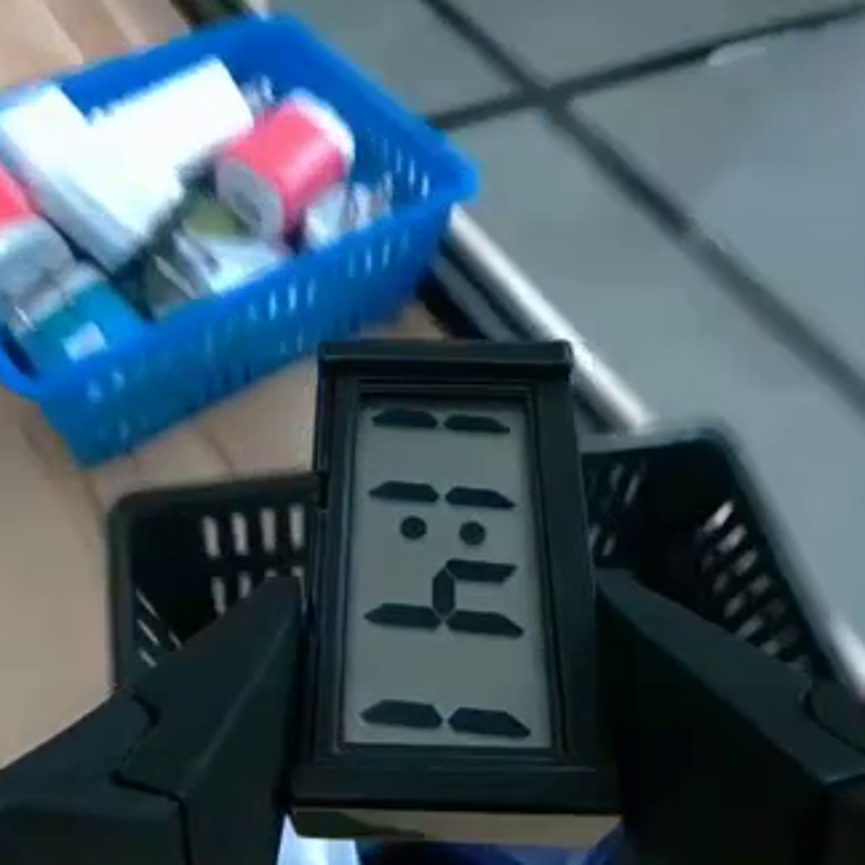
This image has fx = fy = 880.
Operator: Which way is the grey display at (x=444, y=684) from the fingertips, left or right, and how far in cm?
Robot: Left 0.3 cm.
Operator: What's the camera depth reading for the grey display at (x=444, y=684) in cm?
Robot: ~9.9 cm.
